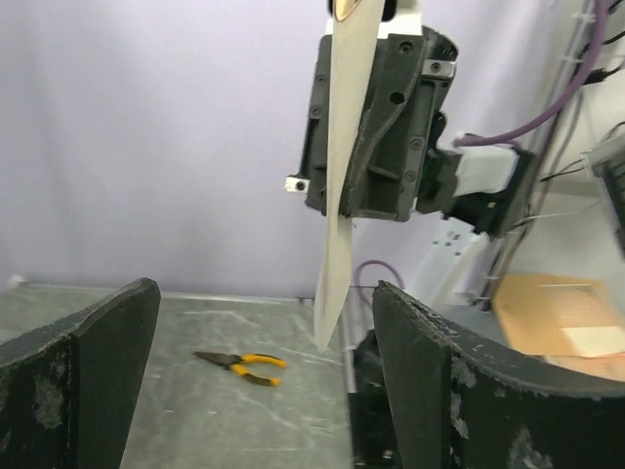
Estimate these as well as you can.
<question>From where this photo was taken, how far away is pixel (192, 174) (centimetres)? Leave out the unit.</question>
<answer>77.3</answer>
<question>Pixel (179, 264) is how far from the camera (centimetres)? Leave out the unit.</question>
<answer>88.4</answer>
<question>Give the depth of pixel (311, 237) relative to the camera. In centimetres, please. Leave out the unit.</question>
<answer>85.4</answer>
